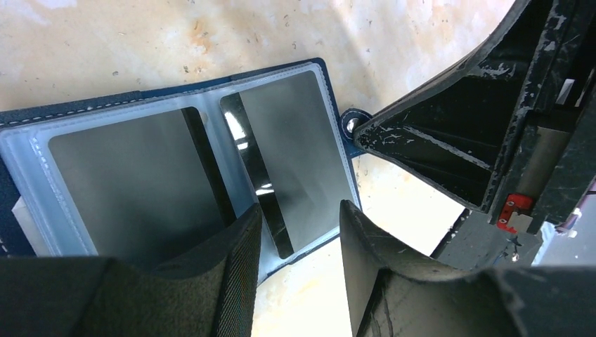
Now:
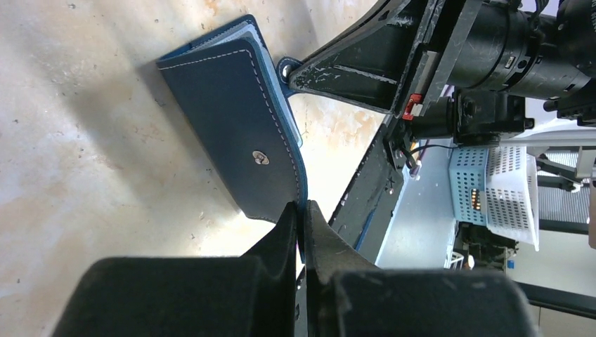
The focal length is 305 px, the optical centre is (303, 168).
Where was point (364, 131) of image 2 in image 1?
hidden
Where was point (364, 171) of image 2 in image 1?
[467, 228]
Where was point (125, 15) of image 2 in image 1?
[70, 73]
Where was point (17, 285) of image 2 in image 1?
out of view
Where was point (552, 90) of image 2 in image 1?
out of view
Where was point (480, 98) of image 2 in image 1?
out of view
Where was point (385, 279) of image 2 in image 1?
on the gripper
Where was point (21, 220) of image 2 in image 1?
out of view
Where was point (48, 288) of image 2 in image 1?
out of view
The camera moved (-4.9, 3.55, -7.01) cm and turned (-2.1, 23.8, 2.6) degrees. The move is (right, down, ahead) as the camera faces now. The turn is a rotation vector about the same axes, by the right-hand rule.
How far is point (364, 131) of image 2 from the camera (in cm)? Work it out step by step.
In image 1: hidden, so can't triangulate
Estimated depth ≈ 36.3 cm
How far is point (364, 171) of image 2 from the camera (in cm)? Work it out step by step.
In image 1: (467, 228)
Lens distortion: small
Corrected for the turn = (467, 228) rotated by (2.1, -23.8, -2.6) degrees = (328, 206)
Parallax in x = 328 - 364 = -36 px
Pixels from centre = 328 - 303 = 25 px
Depth = (focal length · move right - pixels from centre · move ahead) / parallax = (305 · (-4.9) - 25 · (-7.01)) / (-36) = (-1494.5 - (-175.25)) / (-36) = -1319.25 / (-36) = 36.6 cm
